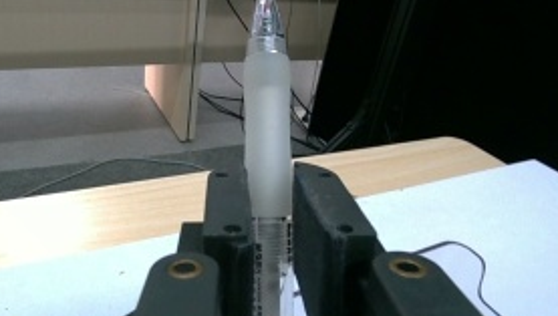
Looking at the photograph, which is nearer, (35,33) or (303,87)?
(35,33)

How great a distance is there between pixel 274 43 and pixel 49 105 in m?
2.038

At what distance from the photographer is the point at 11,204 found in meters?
0.326

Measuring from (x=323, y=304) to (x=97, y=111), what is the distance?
199.1 centimetres

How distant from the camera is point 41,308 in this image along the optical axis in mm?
229

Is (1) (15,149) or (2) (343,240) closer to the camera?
(2) (343,240)

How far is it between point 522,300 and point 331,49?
44.13 inches

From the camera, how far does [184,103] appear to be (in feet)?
5.525

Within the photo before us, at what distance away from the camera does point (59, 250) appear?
0.959ft

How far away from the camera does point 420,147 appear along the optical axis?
0.535m

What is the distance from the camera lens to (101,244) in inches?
12.02

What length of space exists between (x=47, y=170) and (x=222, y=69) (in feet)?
3.295

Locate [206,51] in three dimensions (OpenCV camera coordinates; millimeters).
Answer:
(-267, -389, 1585)

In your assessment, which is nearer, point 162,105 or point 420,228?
point 420,228

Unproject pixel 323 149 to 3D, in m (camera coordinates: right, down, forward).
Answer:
(0.148, -0.027, 1.537)

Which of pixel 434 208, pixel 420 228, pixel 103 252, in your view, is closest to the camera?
pixel 103 252

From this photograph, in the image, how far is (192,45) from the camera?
1531mm

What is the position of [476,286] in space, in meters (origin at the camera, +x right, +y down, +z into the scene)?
(0.136, 0.090, 0.316)

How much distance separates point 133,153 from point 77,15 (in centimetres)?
54.1

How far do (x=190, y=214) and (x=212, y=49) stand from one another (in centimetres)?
132.4

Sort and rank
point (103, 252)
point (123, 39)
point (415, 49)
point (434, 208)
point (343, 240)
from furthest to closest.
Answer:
point (123, 39)
point (415, 49)
point (434, 208)
point (103, 252)
point (343, 240)

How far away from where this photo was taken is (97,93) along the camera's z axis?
6.664 feet

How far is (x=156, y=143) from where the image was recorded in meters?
1.730
